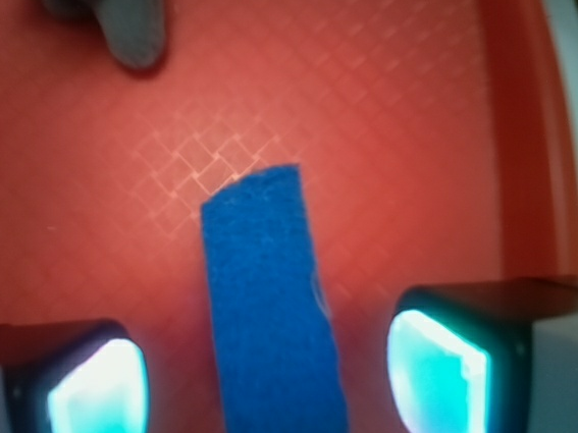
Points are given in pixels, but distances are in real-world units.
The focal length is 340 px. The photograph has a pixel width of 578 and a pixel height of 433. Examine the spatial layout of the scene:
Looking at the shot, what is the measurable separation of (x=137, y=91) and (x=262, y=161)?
4.0cm

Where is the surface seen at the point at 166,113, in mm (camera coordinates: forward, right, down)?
(90, -33, -28)

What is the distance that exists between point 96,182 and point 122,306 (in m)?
0.033

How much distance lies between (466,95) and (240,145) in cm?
7.2

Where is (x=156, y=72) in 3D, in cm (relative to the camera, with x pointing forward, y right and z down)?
(9.0, -3.7, -4.0)

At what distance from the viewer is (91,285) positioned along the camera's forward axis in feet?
0.269

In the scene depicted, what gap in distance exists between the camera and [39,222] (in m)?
0.082

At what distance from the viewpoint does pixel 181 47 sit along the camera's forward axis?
92 mm

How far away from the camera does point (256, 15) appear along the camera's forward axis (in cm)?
9.6

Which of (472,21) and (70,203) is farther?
(472,21)

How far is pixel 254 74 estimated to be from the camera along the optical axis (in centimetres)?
9.4

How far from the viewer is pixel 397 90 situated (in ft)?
0.328

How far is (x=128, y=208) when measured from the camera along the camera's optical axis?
3.35 inches

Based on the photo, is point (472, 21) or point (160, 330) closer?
point (160, 330)

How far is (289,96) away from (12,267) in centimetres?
8.7

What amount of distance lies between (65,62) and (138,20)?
2.6 centimetres

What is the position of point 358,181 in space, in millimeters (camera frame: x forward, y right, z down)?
(95, 19, -10)

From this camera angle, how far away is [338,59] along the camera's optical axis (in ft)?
0.322

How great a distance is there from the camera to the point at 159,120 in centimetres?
8.9

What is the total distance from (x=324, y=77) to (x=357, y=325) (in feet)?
0.230
